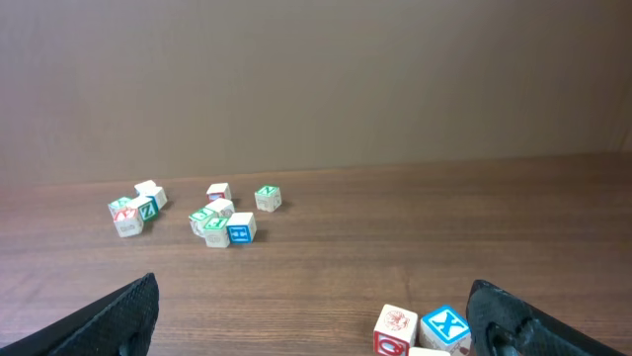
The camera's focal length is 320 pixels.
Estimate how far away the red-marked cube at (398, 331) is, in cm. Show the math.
Real size ≈ 3.2 cm
Edge pixels: (374, 328), (415, 334)
Size in the image = √((415 − 374)² + (334 − 328)²) = 41 px
Depth = focal length × real size / size in the image = 320 × 3.2 / 41 = 25.0 cm
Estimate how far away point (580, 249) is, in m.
0.364
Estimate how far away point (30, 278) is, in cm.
40.9
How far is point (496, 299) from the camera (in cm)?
8.1
